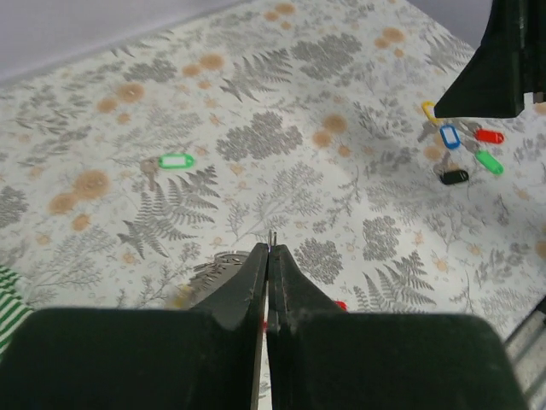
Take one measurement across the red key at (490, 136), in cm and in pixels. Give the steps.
Physical size ~ 4.9 cm
Endpoints: (475, 133), (504, 139)
Apparent size = sqrt((504 - 475)**2 + (139 - 133)**2) = 30 px
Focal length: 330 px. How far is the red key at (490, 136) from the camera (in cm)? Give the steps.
Distance = focal length * physical size / apparent size = 330 * 4.9 / 30 = 53.9 cm
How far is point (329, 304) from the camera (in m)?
0.080
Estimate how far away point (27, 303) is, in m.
0.362
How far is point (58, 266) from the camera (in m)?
0.385
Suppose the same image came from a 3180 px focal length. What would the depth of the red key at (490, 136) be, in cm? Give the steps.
Distance = focal length * physical size / apparent size = 3180 * 4.9 / 30 = 519.4 cm
